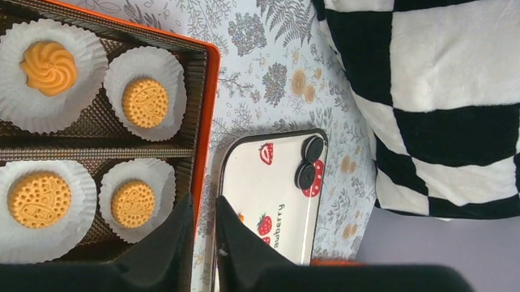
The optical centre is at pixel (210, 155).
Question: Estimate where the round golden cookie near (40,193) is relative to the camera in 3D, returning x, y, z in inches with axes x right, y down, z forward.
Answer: -5.5, 1.3, 11.2

